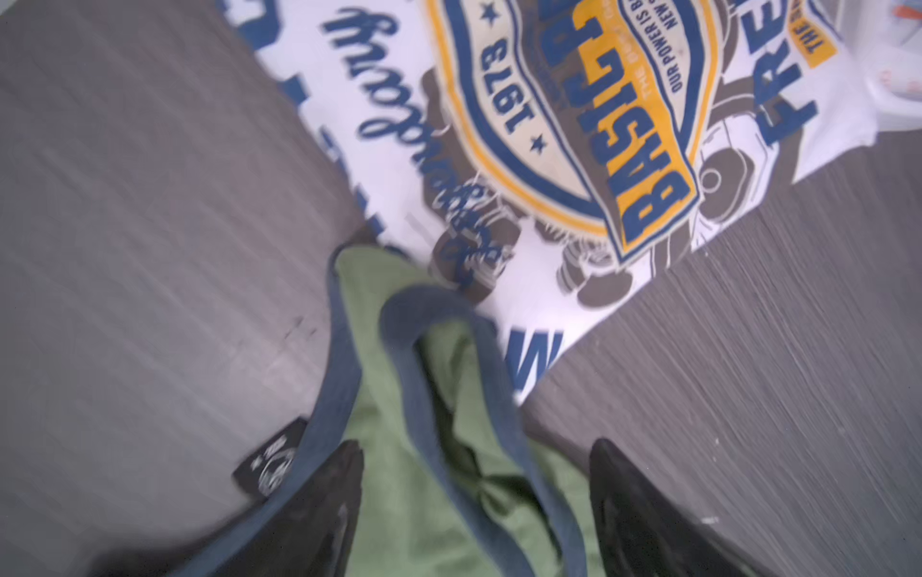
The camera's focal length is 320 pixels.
* **lens-to-strap at (324, 431) distance:** 16.2 cm.
* **L/R of the strap at (324, 431) w.r.t. gripper:** Left.
